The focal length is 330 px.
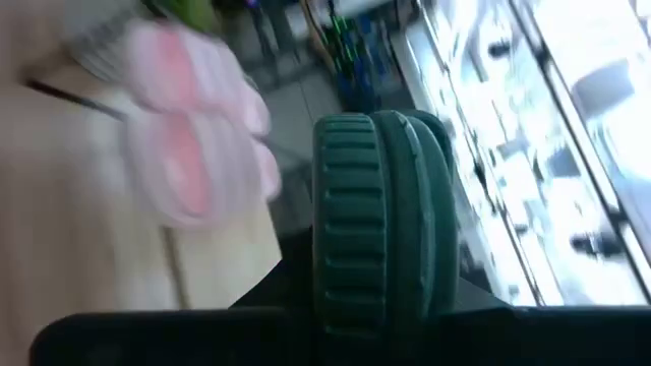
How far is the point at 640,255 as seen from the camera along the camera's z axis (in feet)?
7.616

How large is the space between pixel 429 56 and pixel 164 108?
13.981 feet

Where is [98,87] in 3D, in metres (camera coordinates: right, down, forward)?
(-0.309, -0.129, 0.452)

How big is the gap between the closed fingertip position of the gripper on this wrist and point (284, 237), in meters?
2.917

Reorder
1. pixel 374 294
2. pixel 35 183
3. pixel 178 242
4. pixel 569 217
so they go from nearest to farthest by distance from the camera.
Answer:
pixel 374 294, pixel 35 183, pixel 178 242, pixel 569 217

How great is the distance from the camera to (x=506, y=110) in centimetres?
346.5

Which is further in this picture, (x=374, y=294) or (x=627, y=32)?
(x=627, y=32)

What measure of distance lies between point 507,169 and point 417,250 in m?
3.909

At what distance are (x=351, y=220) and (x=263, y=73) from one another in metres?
3.855

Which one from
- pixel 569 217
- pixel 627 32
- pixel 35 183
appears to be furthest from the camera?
pixel 569 217

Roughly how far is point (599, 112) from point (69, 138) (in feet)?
10.462

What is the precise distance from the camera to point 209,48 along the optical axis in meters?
0.342

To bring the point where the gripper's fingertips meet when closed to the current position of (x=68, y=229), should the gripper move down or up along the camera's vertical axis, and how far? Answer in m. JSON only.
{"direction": "down", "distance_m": 0.033}

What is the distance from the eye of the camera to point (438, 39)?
3.922 metres

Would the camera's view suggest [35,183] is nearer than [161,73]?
No

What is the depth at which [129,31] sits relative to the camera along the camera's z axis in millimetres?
286

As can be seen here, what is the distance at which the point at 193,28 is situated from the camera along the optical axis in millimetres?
433

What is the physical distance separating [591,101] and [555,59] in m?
0.415

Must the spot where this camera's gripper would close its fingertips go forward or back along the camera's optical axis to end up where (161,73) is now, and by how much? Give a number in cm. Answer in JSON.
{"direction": "forward", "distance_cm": 18.7}

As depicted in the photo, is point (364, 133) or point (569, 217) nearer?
point (364, 133)

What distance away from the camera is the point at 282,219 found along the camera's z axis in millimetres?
3035

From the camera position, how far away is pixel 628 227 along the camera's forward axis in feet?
7.813

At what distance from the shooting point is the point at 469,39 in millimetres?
3713

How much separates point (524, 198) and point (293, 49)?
280.6 centimetres

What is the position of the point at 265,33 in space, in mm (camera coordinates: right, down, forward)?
(-581, -1517, 3370)

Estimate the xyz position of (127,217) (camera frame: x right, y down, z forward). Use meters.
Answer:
(-0.256, 0.046, 0.432)

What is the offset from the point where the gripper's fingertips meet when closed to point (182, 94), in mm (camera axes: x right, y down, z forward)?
(-137, -98, 189)
